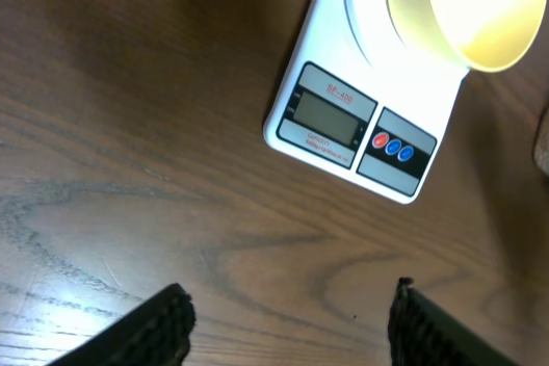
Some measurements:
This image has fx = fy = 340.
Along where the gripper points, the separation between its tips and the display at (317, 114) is 16cm.
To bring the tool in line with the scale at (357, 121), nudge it right.
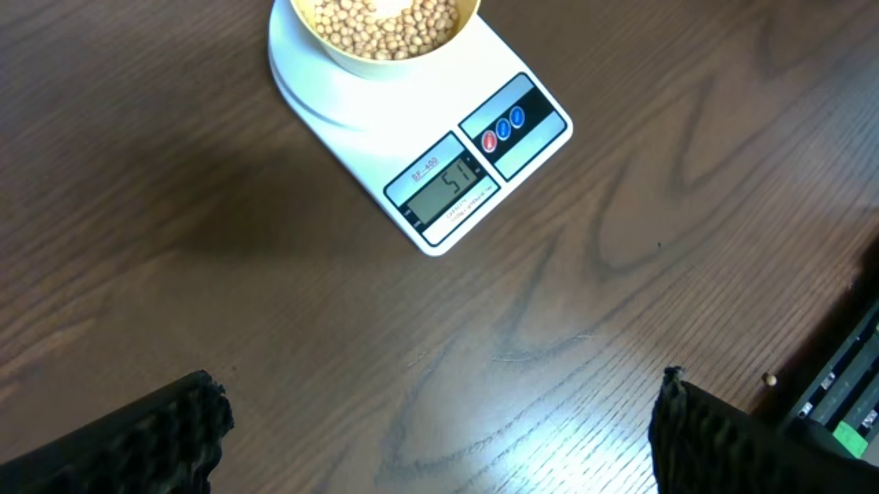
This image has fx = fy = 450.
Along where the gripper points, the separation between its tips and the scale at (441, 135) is 25cm.
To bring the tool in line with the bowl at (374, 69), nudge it left.
